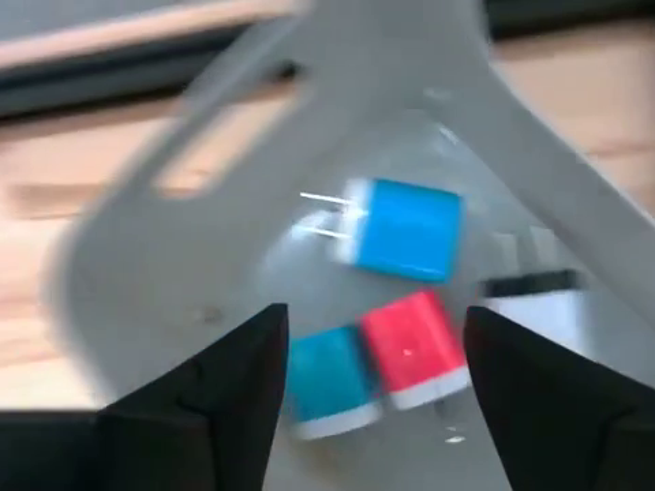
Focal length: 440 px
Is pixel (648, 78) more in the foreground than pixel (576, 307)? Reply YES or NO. NO.
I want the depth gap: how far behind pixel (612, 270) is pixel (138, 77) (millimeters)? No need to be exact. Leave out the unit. 49
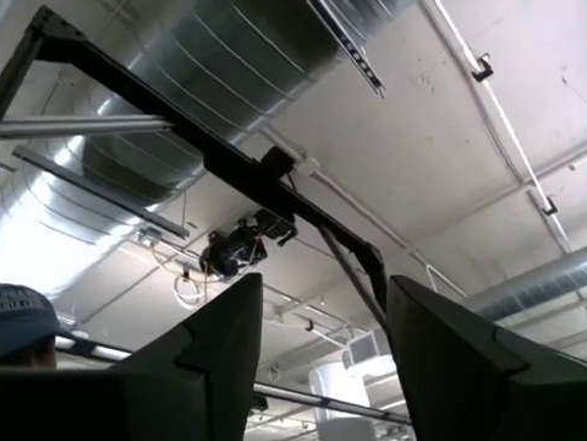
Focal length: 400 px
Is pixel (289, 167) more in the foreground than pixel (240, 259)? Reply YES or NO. YES.
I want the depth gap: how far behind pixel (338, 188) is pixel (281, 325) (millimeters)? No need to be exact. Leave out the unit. 1302
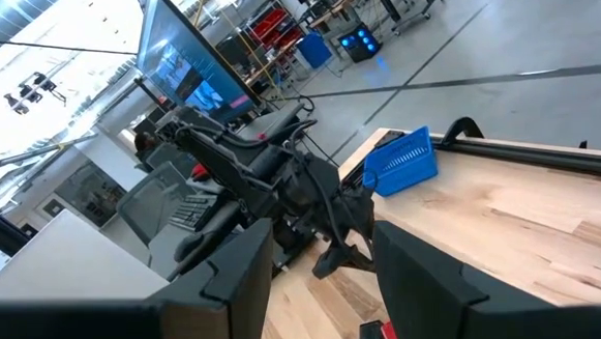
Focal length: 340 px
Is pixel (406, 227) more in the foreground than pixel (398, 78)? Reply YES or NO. YES.
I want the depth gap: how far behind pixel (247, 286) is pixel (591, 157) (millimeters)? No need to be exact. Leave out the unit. 398
